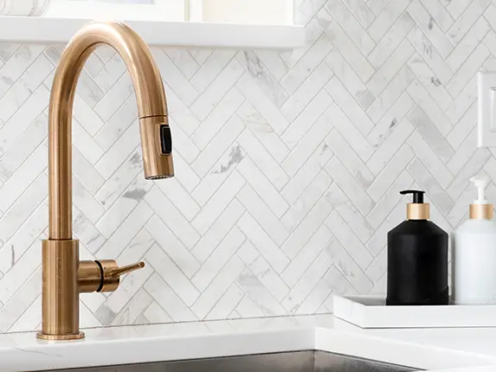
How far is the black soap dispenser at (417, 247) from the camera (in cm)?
153.3
